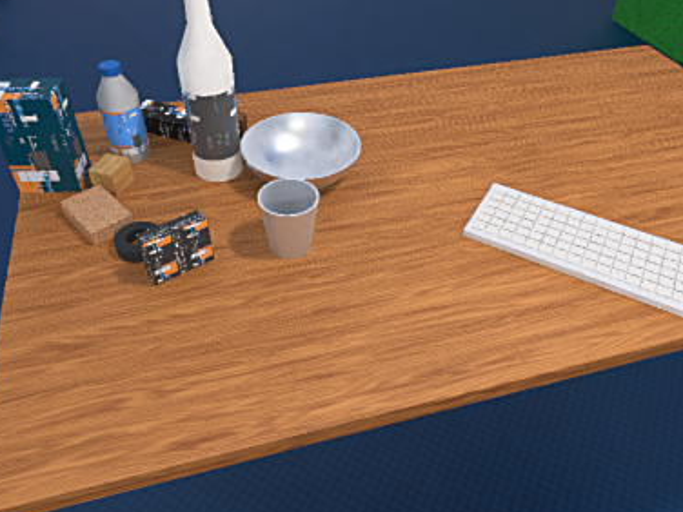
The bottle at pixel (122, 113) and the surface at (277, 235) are 33.8 cm apart.
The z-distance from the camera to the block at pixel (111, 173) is 86.8 cm.
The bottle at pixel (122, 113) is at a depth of 89.1 cm.
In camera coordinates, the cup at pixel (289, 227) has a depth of 75.1 cm.
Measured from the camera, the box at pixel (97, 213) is 82.5 cm away.
